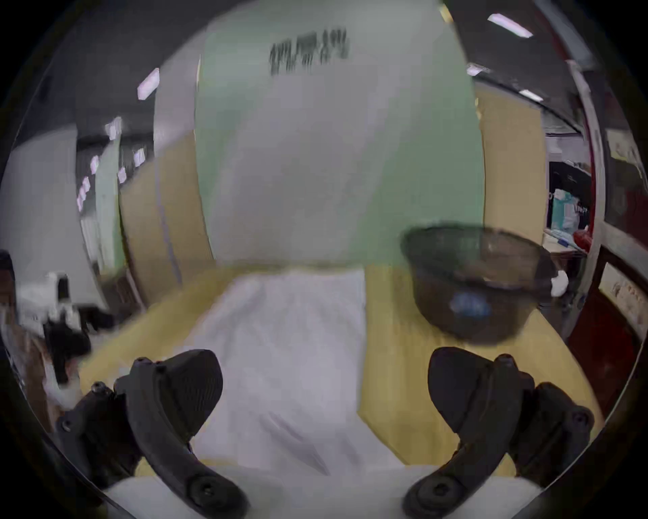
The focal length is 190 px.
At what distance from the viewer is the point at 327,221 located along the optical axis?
65.9 cm

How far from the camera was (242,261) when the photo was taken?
0.840m

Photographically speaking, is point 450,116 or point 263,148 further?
point 263,148

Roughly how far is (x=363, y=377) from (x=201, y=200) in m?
0.960

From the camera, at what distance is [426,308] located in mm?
323

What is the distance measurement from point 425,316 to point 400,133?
20.56 inches

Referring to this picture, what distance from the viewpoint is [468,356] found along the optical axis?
0.200ft

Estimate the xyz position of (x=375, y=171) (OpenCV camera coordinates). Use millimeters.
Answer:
(163, -280, 550)

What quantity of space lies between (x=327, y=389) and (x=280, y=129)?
748mm

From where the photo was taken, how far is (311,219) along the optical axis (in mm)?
673

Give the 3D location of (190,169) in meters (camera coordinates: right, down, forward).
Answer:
(-0.661, -0.448, 0.732)

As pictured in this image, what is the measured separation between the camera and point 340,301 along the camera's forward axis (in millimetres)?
454

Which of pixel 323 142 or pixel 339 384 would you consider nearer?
pixel 339 384

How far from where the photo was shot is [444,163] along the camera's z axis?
473 mm

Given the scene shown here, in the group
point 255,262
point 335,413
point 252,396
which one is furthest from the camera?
point 255,262

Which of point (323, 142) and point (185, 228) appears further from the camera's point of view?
point (185, 228)

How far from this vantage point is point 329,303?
45.4cm

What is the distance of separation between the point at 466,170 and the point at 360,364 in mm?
625

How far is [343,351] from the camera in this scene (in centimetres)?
31.1

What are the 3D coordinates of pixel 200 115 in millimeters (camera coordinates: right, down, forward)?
(-575, -674, 605)

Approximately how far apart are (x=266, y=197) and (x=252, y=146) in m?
0.211

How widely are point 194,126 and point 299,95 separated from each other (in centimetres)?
55.4

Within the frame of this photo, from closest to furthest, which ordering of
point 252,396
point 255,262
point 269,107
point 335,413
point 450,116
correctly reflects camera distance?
point 335,413, point 252,396, point 450,116, point 269,107, point 255,262
